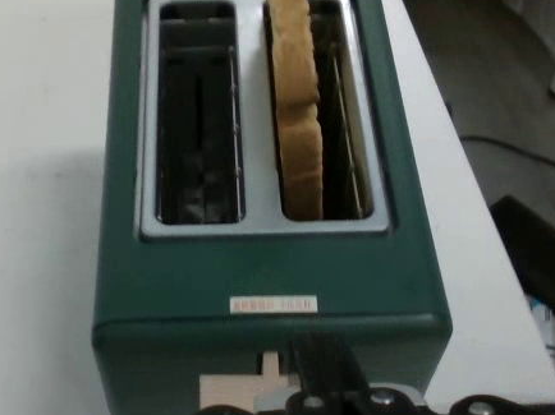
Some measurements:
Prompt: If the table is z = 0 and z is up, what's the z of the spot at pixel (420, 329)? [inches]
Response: 6.3 inches

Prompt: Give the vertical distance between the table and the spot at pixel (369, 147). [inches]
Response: 6.6 inches

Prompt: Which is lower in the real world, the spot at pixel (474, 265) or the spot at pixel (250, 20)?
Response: the spot at pixel (474, 265)

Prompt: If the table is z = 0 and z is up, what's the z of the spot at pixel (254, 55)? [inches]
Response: 6.3 inches

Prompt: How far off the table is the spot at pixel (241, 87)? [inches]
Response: 6.3 inches

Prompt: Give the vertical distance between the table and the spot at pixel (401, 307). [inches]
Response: 6.4 inches

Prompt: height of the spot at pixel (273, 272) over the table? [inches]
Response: 6.5 inches

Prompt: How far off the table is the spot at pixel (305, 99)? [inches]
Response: 7.6 inches

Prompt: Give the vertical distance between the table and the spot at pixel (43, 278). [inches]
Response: 0.0 inches

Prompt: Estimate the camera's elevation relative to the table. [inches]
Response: 15.6 inches

